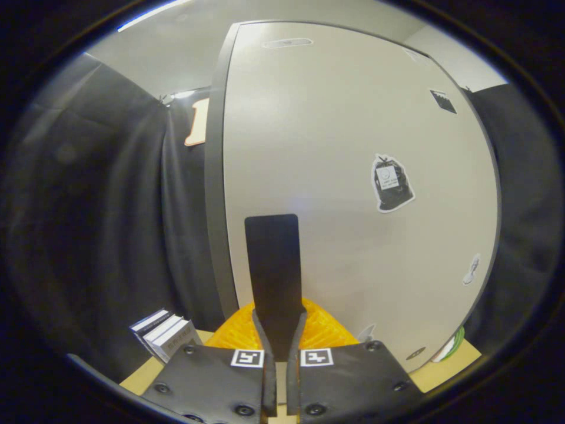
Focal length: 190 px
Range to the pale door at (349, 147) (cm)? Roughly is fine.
Its depth is about 15 cm.
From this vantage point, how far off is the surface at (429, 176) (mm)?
Roughly 144 mm.
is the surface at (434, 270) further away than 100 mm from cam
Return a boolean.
True
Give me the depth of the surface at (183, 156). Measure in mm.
Looks like 797 mm.
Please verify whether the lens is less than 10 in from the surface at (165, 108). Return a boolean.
False
